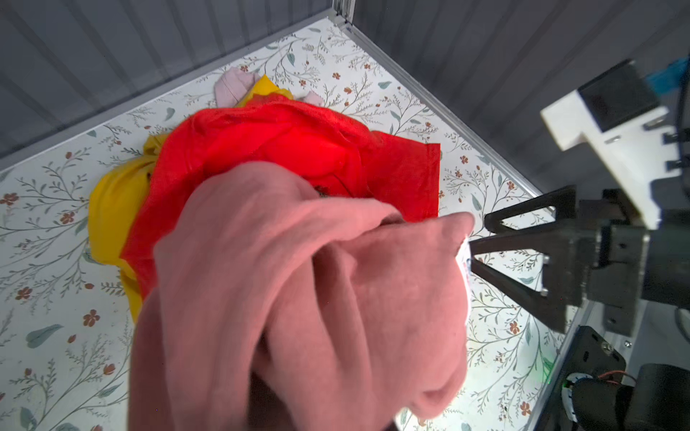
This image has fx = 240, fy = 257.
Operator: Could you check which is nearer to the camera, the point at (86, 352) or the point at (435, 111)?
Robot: Going with the point at (86, 352).
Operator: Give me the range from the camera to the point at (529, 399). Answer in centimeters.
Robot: Around 32.4 centimetres.
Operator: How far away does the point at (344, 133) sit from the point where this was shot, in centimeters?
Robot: Roughly 30.3 centimetres from the viewpoint.
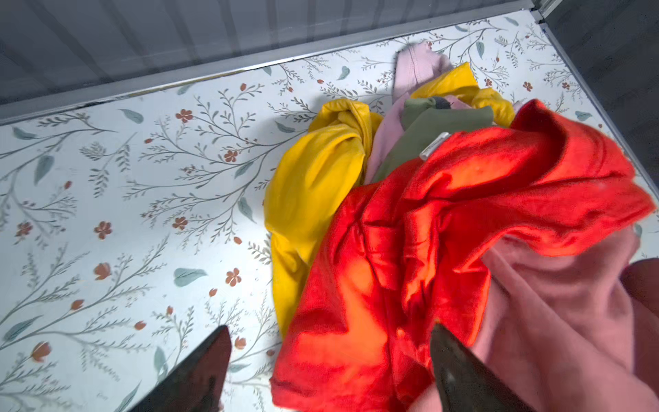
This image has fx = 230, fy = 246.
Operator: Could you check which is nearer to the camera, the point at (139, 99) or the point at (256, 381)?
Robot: Going with the point at (256, 381).
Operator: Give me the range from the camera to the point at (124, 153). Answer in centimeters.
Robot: Around 26.2 centimetres.
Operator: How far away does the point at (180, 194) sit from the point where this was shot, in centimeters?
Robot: Roughly 26.0 centimetres from the viewpoint.
